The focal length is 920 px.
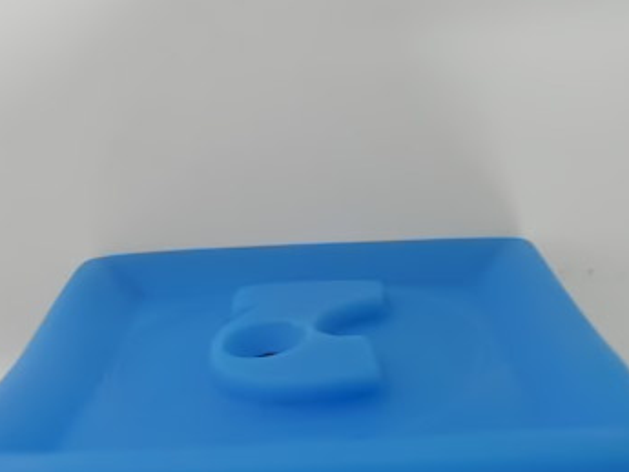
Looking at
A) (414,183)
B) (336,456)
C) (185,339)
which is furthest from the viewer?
(414,183)

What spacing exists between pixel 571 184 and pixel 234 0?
0.147 ft

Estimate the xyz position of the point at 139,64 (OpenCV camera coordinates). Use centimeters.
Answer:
(-2.0, -2.0, 10.8)

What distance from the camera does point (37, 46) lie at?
107 millimetres

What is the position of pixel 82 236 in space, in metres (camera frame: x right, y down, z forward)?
(-0.028, 0.000, 0.113)

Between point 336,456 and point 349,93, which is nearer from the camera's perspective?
point 336,456

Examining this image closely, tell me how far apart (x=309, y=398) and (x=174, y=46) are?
0.162 ft

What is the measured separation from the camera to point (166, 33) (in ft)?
0.350

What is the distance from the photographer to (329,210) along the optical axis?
112 mm

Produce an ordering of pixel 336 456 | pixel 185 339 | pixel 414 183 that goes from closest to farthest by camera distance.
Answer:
1. pixel 336 456
2. pixel 185 339
3. pixel 414 183

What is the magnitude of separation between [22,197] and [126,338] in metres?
0.030

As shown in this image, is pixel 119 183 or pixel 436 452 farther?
pixel 119 183

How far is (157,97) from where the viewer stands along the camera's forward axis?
0.109 m

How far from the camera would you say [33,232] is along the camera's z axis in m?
0.113

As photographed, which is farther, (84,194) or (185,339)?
(84,194)

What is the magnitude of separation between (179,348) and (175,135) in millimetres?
32

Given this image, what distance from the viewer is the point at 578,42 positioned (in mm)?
106

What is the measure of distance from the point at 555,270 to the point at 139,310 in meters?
0.050

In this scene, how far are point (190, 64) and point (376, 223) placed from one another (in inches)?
1.13

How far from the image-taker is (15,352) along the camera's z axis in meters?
0.118

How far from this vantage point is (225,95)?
108mm

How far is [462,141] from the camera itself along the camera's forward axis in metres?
0.109

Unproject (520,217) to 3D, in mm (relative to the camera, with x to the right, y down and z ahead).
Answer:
(25, -2, 111)
